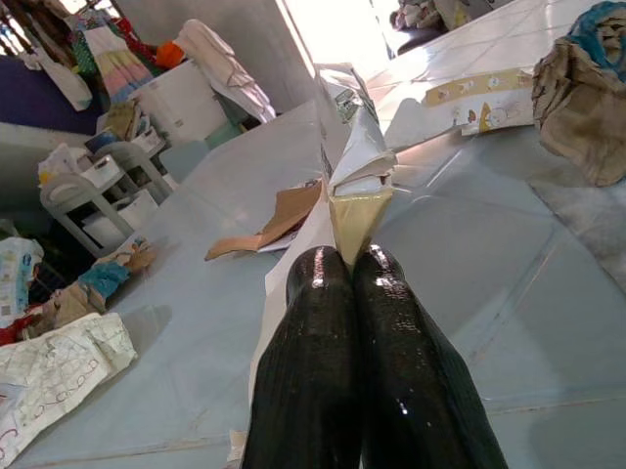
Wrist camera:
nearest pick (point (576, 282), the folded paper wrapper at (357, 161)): folded paper wrapper at (357, 161)
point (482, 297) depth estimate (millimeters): 181
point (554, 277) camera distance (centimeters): 17.2
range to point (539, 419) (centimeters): 12.9
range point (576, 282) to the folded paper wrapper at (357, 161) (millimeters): 132
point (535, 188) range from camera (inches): 8.8
